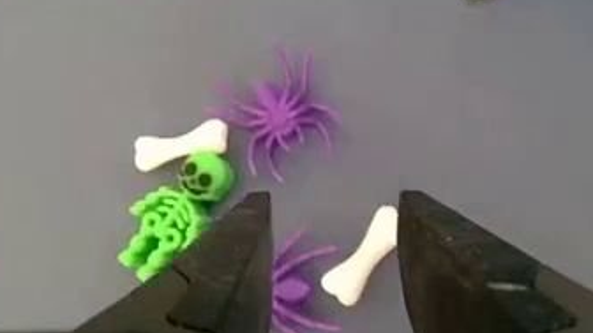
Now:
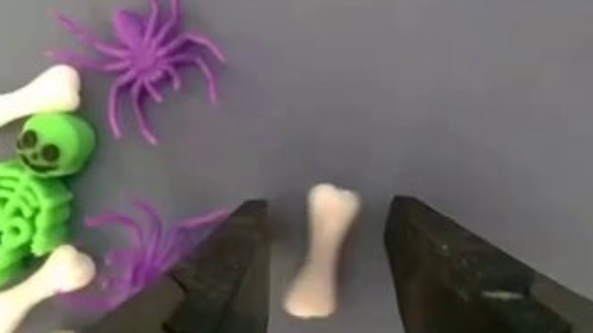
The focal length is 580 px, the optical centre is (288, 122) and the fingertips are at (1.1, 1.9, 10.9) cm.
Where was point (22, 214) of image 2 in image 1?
[176, 225]
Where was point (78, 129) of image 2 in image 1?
[224, 166]
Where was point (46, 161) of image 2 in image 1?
[201, 186]
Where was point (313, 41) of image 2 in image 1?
[408, 113]
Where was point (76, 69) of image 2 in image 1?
[226, 123]
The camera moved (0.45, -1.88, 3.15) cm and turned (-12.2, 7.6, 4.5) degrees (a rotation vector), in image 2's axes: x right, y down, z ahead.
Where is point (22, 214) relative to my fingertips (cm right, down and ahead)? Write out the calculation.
Match in image 1: (176, 225)
Lens distortion: small
Corrected for the turn = (176, 225) rotated by (12.2, -7.6, -4.5) degrees = (100, 113)
Disparity in y = 113 - 214 = -101 px
Pixels from centre = 113 - 122 = -9 px
Depth = (focal length · move down - pixels from centre · move ahead) / disparity = (580 · (-1.88) - (-9) · 3.15) / (-101) = (-1090.4 - (-28.35)) / (-101) = -1062.05 / (-101) = 10.5 cm
Right of the camera = (x - centre x) · depth / focal length = (22 - 288) · 10.5 / 580 = -4.8 cm
Down from the camera = (y - centre y) · depth / focal length = (214 - 122) · 10.5 / 580 = 1.7 cm
Offset = (right, down, depth) - fingertips = (-4.8, 1.7, 10.5) - (1.1, 1.9, 10.9) = (-5.9, -0.2, -0.4) cm
Between the fingers? no
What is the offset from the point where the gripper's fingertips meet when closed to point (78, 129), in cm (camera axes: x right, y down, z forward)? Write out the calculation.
Match in image 1: (224, 166)
Lens distortion: small
Corrected for the turn = (224, 166) rotated by (12.2, -7.6, -4.5) degrees = (143, 50)
Disparity in y = 50 - 129 = -79 px
Pixels from centre = 50 - 122 = -72 px
Depth = (focal length · move down - pixels from centre · move ahead) / disparity = (580 · (-1.88) - (-72) · 3.15) / (-79) = (-1090.4 - (-226.8)) / (-79) = -863.6 / (-79) = 10.9 cm
Right of the camera = (x - centre x) · depth / focal length = (78 - 288) · 10.9 / 580 = -3.9 cm
Down from the camera = (y - centre y) · depth / focal length = (129 - 122) · 10.9 / 580 = 0.1 cm
Offset = (right, down, depth) - fingertips = (-3.9, 0.1, 10.9) - (1.1, 1.9, 10.9) = (-5.0, -1.8, 0.0) cm
Between the fingers? no
